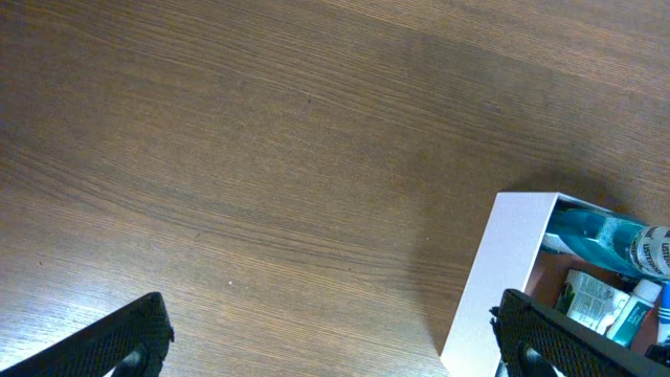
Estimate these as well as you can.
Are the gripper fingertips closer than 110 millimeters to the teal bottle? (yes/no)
No
